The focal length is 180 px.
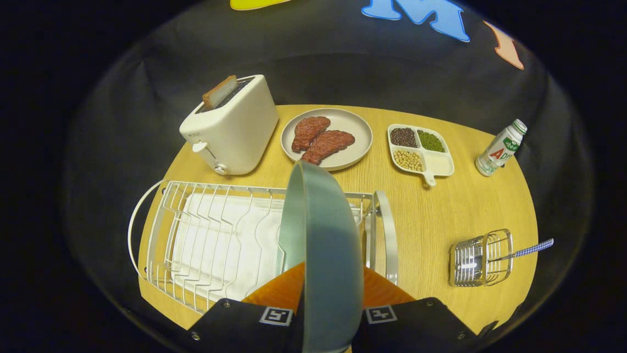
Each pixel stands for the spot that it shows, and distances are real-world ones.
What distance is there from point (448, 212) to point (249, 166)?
413 millimetres

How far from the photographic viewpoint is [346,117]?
43.4 centimetres

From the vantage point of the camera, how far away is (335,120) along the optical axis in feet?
1.45

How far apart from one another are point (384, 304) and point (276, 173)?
33.9cm

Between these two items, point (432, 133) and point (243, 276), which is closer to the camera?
point (243, 276)

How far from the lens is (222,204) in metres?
0.33

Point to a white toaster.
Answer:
[232, 127]

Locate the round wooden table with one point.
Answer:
[446,207]

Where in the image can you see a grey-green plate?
[325, 245]

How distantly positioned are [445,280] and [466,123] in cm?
67.5

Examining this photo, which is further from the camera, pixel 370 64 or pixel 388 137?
pixel 370 64

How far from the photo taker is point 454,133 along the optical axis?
0.41 meters

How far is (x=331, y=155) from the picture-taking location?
37.8cm

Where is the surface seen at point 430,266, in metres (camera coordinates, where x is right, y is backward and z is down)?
(0.193, -0.217, 0.169)

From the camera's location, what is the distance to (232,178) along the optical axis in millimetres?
381

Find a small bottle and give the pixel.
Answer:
[501,148]

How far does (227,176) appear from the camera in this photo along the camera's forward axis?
38.6 centimetres

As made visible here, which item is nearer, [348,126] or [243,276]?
[243,276]

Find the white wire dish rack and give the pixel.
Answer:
[215,234]

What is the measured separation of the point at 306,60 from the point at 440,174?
0.50 meters

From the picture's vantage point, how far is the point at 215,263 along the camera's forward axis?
0.845ft

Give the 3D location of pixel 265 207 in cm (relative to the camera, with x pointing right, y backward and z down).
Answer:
(-8.9, -31.9, 6.2)

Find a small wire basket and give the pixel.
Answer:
[480,259]
